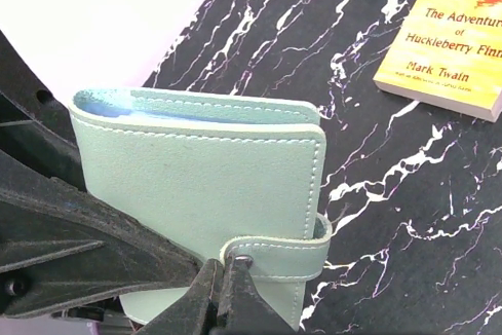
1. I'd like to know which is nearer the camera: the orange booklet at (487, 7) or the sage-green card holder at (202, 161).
the sage-green card holder
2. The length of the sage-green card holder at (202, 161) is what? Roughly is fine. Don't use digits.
eight centimetres
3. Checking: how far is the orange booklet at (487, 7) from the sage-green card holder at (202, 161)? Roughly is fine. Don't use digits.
thirty-three centimetres
